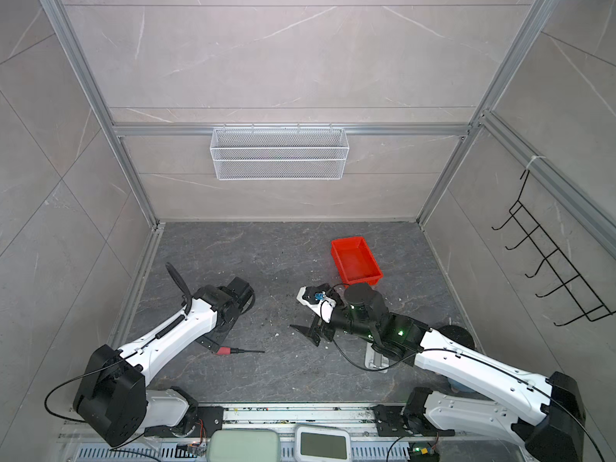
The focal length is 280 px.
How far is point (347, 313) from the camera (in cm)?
61.9
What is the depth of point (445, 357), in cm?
48.9
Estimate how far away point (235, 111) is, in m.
0.91
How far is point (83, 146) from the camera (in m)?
0.82
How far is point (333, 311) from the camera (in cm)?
63.7
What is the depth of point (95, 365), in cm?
42.6
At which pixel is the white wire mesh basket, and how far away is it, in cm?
(313, 154), 91.3 cm
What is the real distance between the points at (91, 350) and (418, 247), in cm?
114.3
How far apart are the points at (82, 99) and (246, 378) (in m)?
0.96
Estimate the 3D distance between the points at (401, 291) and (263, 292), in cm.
49.9
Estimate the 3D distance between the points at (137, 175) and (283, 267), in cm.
66.7
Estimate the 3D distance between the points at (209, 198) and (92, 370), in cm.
87.2
